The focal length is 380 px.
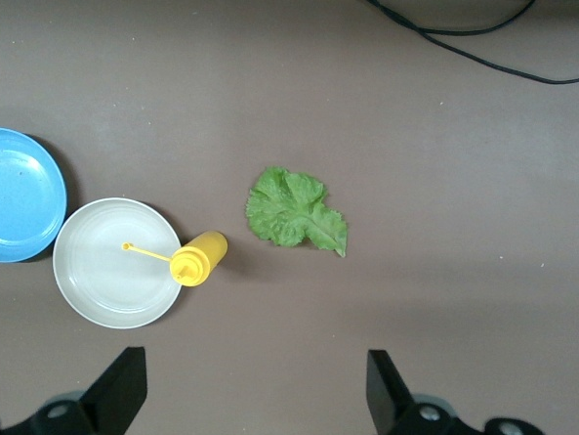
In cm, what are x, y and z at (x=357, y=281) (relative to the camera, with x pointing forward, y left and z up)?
(58.1, -10.5, -9.8)

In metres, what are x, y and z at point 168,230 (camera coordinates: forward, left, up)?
(0.553, 0.178, -0.019)

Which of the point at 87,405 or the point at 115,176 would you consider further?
the point at 115,176

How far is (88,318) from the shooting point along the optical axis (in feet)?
1.85

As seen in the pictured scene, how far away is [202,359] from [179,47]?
476mm

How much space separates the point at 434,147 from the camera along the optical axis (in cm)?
56.1

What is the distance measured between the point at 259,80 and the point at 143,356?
47.9cm

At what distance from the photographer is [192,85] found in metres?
0.55

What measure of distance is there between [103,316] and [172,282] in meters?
0.12

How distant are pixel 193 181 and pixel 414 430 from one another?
0.51 meters

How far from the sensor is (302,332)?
1.934ft

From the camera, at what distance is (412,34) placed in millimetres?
545

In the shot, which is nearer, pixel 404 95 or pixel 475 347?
pixel 404 95

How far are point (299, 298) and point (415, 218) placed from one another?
8.45 inches

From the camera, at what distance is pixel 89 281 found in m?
0.57

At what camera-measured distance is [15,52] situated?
0.55 metres

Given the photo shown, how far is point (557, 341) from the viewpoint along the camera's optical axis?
23.21 inches

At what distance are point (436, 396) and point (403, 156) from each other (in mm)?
383

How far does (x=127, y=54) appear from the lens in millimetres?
549

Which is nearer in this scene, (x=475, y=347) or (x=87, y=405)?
(x=87, y=405)

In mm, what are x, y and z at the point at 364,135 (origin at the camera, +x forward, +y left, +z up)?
(560, -111, 121)
